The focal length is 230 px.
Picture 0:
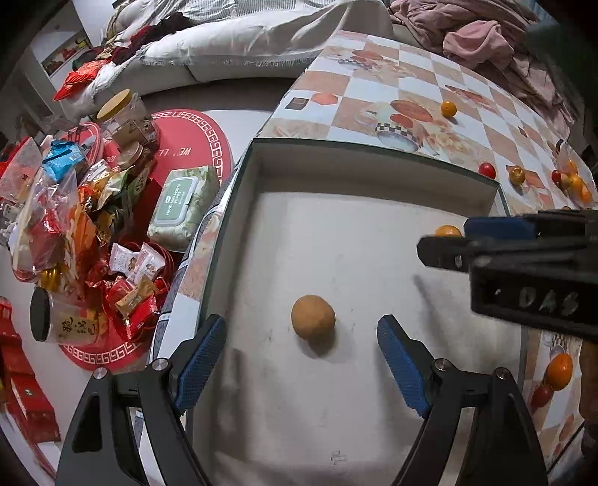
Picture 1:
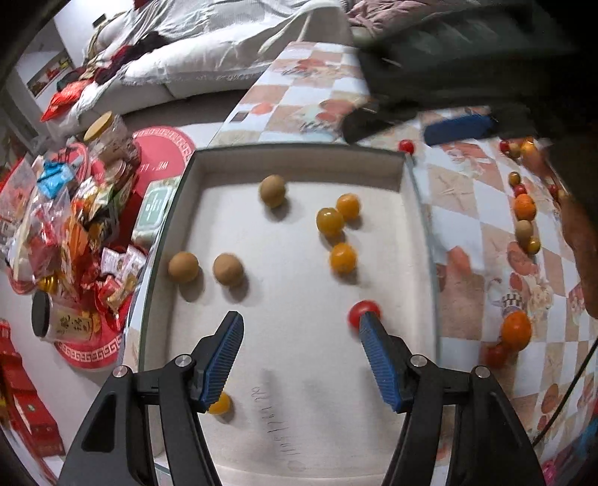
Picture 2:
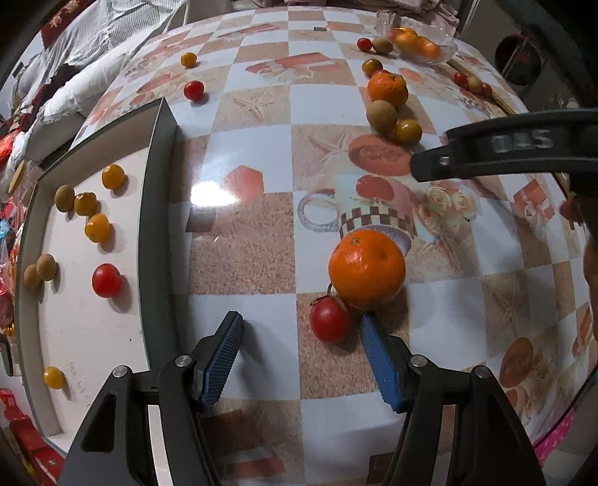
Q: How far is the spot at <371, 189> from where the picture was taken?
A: 143mm
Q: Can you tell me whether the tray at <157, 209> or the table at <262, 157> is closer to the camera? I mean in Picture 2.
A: the tray
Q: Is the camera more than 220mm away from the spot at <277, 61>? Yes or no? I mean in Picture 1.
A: yes
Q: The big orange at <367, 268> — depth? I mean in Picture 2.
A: 97mm
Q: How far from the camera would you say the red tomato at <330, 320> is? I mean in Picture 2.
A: 106mm
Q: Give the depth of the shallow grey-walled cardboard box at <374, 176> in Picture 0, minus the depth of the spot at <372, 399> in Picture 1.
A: 24mm
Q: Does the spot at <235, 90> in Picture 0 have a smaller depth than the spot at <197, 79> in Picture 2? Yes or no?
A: no
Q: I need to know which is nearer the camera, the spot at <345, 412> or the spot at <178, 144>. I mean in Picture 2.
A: the spot at <345, 412>
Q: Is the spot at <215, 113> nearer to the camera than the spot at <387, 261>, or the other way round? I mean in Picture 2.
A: the spot at <387, 261>
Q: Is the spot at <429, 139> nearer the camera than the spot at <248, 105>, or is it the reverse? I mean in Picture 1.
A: the spot at <429, 139>
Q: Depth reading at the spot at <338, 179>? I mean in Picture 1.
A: 212mm
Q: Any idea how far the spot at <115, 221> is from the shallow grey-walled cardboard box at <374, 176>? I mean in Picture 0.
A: 431mm
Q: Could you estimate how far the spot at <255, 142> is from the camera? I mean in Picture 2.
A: 154mm
